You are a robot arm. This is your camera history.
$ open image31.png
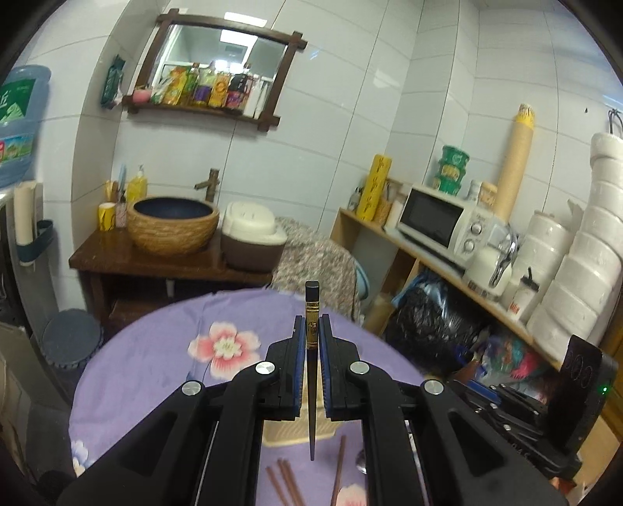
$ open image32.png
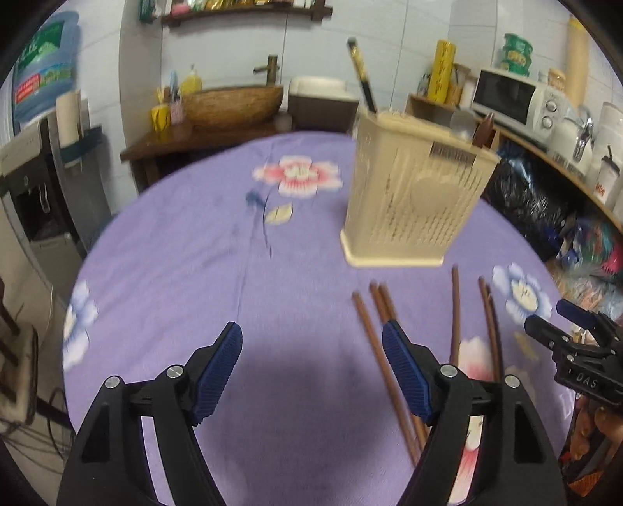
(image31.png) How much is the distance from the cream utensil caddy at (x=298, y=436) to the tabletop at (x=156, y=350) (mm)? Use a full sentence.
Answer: The distance of the cream utensil caddy at (x=298, y=436) from the tabletop at (x=156, y=350) is about 319 mm.
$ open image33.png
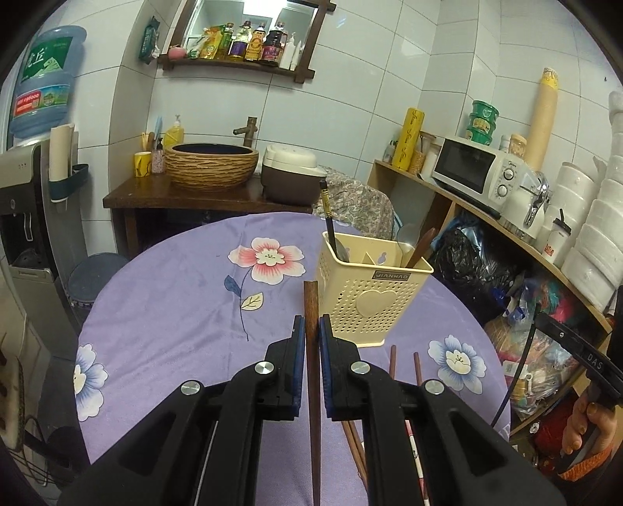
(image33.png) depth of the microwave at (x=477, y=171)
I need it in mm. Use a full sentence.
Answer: The depth at the microwave at (x=477, y=171) is 767 mm.
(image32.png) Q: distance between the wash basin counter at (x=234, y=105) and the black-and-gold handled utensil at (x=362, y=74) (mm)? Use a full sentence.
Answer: The actual distance between the wash basin counter at (x=234, y=105) and the black-and-gold handled utensil at (x=362, y=74) is close to 619 mm.
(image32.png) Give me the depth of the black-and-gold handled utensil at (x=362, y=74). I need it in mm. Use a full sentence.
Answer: Measured from the camera, the black-and-gold handled utensil at (x=362, y=74) is 150 mm away.
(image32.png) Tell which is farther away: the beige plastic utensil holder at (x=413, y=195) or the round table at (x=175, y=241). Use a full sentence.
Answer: In terms of distance to the camera, between the beige plastic utensil holder at (x=413, y=195) and the round table at (x=175, y=241) the larger belongs to the round table.
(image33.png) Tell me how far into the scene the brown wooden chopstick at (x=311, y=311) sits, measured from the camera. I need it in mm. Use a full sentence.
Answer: The image puts the brown wooden chopstick at (x=311, y=311) at a depth of 117 mm.
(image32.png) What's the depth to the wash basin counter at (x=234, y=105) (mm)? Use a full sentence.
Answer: The distance from the camera to the wash basin counter at (x=234, y=105) is 595 mm.
